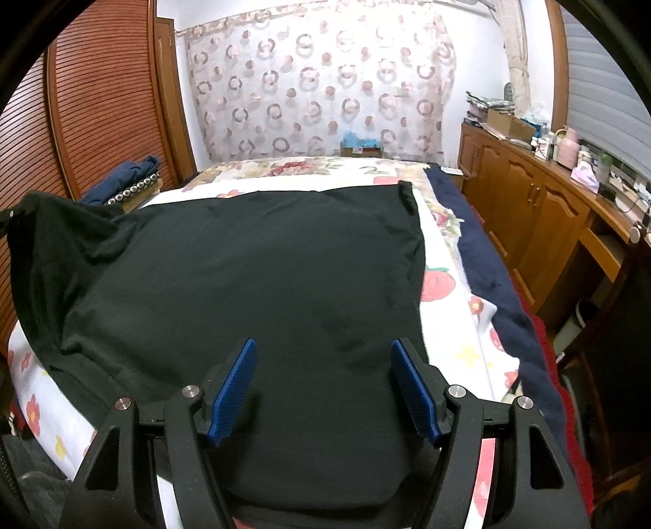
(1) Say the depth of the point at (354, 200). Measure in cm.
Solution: About 26.6 cm.
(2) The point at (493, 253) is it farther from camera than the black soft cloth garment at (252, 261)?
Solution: Yes.
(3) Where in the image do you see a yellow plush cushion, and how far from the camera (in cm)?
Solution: I can't spot any yellow plush cushion.
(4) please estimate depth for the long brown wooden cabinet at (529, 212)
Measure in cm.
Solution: About 99.9 cm.
